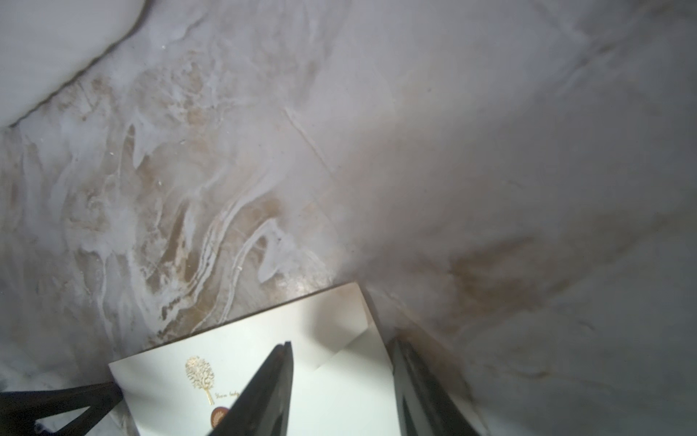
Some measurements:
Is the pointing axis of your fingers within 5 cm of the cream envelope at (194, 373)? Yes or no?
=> no
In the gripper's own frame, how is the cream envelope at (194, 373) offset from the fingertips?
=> left 8.8 cm, down 5.4 cm, forward 2.7 cm
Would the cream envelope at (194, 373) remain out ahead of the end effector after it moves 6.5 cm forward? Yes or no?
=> no
